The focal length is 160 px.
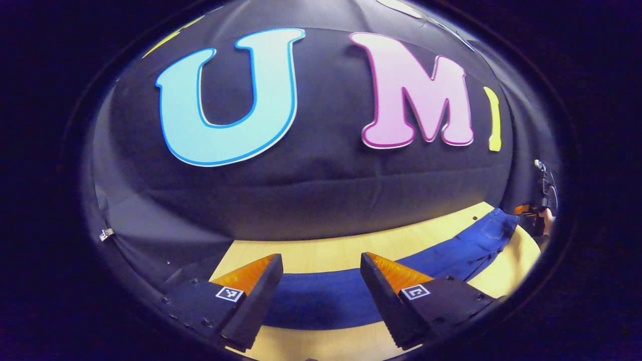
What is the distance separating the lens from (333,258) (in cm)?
35.9

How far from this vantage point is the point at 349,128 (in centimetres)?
26.3

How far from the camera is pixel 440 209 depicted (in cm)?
40.8

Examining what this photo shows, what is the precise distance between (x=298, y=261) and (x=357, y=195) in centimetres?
23.9

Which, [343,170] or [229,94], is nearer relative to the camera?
[229,94]

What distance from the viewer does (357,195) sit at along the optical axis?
36.1 cm

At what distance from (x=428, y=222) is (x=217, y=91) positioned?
26.27 inches

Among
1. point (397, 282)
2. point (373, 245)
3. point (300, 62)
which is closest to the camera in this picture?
point (397, 282)

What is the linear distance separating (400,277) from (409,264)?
0.965 feet

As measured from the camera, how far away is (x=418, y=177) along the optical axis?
33.4 cm

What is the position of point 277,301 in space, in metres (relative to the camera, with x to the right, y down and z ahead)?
(-0.090, 0.278, 0.240)

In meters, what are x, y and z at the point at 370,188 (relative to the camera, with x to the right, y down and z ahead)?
(0.115, 0.012, 0.351)

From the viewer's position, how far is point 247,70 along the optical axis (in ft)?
0.61

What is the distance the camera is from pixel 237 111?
0.22m

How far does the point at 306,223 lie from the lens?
393 millimetres

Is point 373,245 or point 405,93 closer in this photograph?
point 405,93

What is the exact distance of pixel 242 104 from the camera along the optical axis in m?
0.21

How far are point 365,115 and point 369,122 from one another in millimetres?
15

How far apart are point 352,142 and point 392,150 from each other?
8.8cm

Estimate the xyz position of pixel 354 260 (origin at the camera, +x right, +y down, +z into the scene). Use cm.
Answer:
(8.3, 21.3, 34.1)

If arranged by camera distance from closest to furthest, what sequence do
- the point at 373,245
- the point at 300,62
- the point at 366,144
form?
the point at 300,62
the point at 366,144
the point at 373,245

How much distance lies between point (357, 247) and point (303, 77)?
44.7cm
